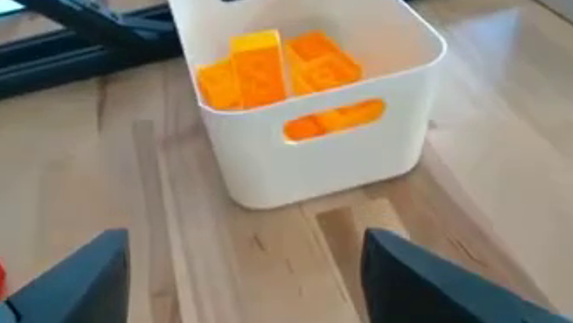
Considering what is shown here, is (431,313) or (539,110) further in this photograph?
(539,110)

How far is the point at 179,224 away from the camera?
34.1 cm

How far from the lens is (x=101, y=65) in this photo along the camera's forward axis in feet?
1.560

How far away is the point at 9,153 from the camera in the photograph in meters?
0.409

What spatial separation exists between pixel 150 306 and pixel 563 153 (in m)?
0.259

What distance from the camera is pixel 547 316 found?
7.7 centimetres

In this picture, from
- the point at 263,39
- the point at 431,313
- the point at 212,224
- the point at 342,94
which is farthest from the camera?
the point at 263,39

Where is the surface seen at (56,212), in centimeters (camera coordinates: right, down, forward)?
(-15.3, 3.4, 35.6)

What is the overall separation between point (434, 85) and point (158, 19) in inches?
11.32

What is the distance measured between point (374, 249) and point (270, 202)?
0.236 meters

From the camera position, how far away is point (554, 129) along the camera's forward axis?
1.249ft

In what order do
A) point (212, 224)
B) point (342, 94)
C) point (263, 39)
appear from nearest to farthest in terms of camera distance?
point (342, 94) < point (212, 224) < point (263, 39)

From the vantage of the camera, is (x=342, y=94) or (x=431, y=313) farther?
(x=342, y=94)

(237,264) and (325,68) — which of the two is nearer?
(237,264)

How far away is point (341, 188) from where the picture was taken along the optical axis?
1.146ft

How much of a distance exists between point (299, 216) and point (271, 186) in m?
0.026

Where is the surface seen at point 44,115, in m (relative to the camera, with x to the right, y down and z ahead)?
(-0.201, -0.038, 0.443)

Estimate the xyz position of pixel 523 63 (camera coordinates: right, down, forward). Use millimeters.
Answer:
(169, -71, 437)

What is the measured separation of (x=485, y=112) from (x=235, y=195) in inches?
7.08

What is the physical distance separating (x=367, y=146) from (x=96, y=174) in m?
0.186

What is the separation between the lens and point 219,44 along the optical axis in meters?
0.464

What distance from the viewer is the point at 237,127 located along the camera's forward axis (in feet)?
0.973

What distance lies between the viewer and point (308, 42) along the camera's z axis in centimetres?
44.7
